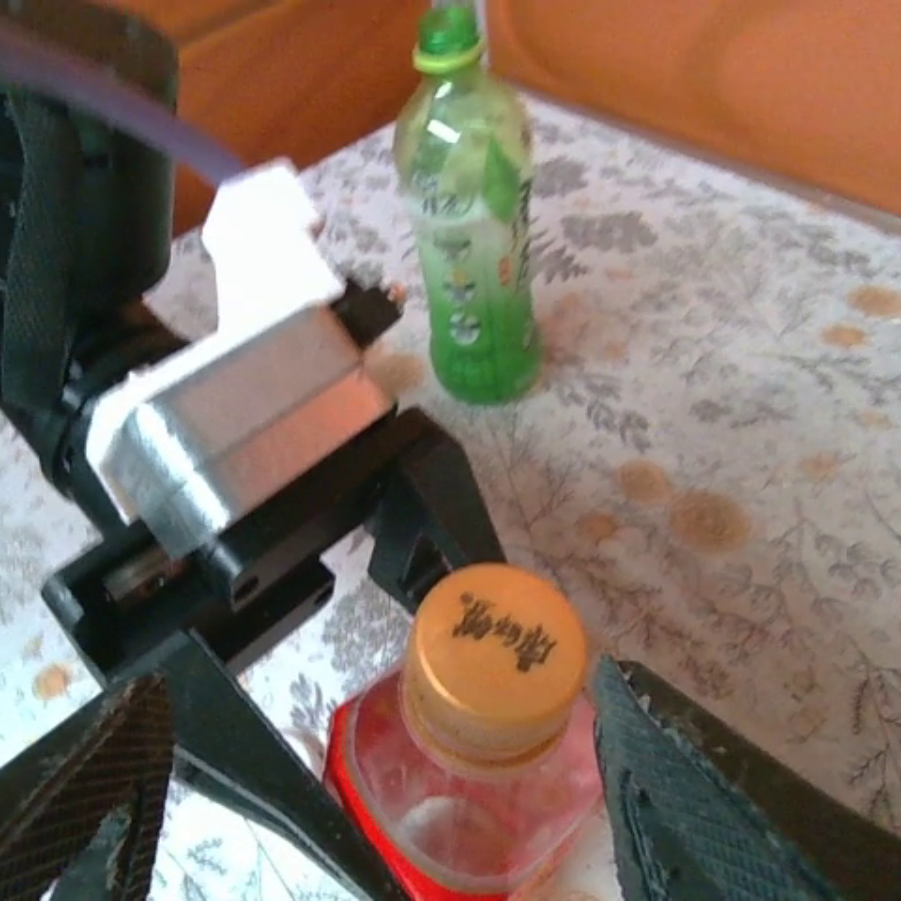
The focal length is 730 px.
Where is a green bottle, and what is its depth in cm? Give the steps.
Position in the image: (462, 141)
Edges: (410, 209), (528, 199)
Apparent span = √((528 − 410)² + (209 − 199)²) = 118 px
Actual span ≈ 5.8 cm
Distance = focal length × actual span / apparent span = 730 × 5.8 / 118 = 35.9 cm
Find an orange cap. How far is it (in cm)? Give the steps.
Position in the image: (496, 657)
Edges: (472, 766), (518, 569)
Apparent span = √((518 − 472)² + (766 − 569)²) = 202 px
Actual span ≈ 3.3 cm
Distance = focal length × actual span / apparent span = 730 × 3.3 / 202 = 11.9 cm
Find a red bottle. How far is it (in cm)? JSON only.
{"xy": [462, 764], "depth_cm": 12.0}
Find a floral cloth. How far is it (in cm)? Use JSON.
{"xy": [729, 468], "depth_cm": 39.4}
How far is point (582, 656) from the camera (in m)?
0.11
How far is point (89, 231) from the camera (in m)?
0.17
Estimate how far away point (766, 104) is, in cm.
55.8
